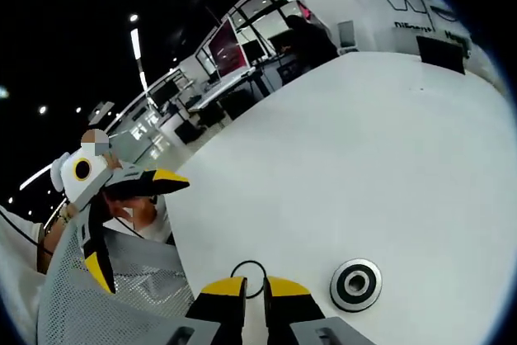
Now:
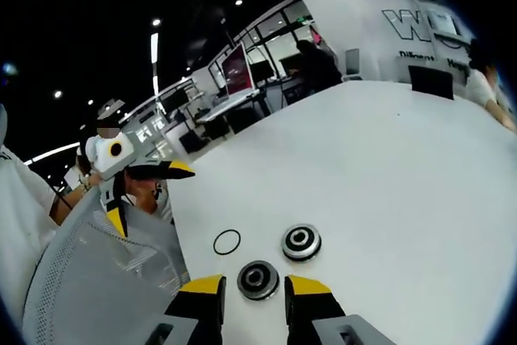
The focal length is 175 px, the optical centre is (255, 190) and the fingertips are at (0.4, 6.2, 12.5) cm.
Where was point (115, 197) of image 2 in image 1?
[92, 235]
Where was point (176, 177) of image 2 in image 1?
[164, 190]
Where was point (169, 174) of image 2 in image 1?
[155, 188]
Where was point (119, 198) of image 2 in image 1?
[99, 231]
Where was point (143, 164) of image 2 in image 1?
[122, 180]
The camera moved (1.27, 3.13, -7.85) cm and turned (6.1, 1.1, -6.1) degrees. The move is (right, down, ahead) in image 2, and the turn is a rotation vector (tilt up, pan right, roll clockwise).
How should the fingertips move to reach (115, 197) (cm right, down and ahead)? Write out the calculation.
Same point in image 1: (92, 235)
Lens distortion: too large to triangulate
Depth ≈ 20.8 cm
Right of the camera ≈ -21.9 cm
Down from the camera ≈ 1.1 cm
Offset = (right, down, depth) - fingertips = (-21.9, 1.1, 20.8) - (0.4, 6.2, 12.5) = (-22.3, -5.1, 8.3) cm
If I closed now, would that point be between the fingertips? no
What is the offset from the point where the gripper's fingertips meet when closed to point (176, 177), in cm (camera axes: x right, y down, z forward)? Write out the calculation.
Same point in image 1: (164, 190)
Lens distortion: small
Without the rotation = (164, 190) rotated by (-6.1, -1.1, 6.1) degrees = (159, 199)
Disparity in y = 199 - 177 = 22 px
Pixels from centre = 199 - 190 = 9 px
Depth = (focal length × move down - pixels from centre × move ahead) / disparity = (175 × 3.13 - 9 × (-7.85)) / 22 = (547.75 - (-70.65)) / 22 = 618.4 / 22 = 28.1 cm
Right of the camera ≈ -13.9 cm
Down from the camera ≈ -2.4 cm
Offset = (right, down, depth) - fingertips = (-13.9, -2.4, 28.1) - (0.4, 6.2, 12.5) = (-14.3, -8.6, 15.6) cm
If I closed now, would that point be between the fingertips? no
